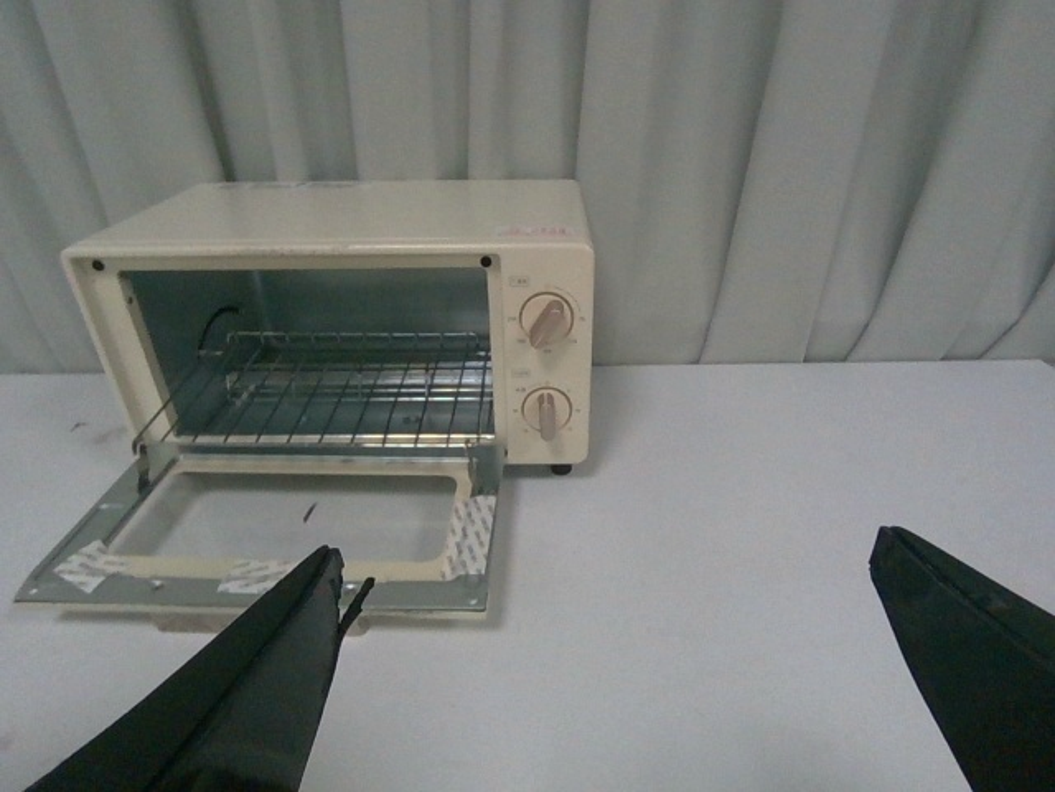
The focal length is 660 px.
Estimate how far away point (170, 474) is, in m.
0.467
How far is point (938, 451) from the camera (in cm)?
60.2
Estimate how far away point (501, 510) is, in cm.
50.7
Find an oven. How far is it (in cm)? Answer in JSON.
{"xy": [332, 355], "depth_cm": 60.8}
